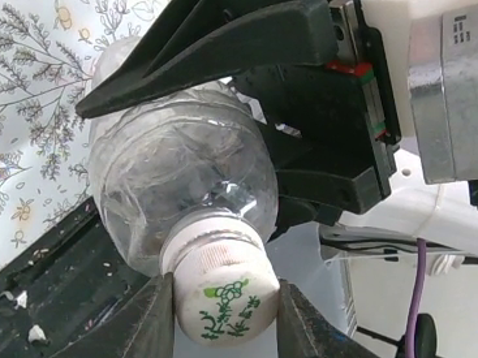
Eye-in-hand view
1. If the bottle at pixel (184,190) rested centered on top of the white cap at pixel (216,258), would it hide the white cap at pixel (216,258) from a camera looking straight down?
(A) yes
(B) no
(A) yes
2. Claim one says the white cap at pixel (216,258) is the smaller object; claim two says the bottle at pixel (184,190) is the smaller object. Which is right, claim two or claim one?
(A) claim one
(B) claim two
(A) claim one
